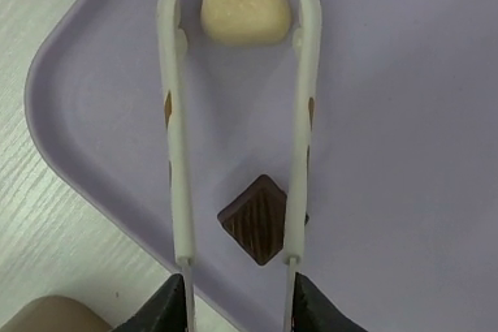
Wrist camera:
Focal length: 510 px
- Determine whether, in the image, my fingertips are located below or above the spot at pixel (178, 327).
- Above.
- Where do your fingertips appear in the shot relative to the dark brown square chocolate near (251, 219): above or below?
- Below.
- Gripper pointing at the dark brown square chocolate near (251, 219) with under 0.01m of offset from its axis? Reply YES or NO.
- NO.
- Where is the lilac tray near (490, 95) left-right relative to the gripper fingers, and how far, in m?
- 0.098m to the right.
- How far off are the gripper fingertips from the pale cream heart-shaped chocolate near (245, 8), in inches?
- 3.8in.
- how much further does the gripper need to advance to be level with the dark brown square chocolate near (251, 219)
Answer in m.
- 0.044m.
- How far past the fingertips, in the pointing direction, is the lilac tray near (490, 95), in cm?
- 8.1cm.
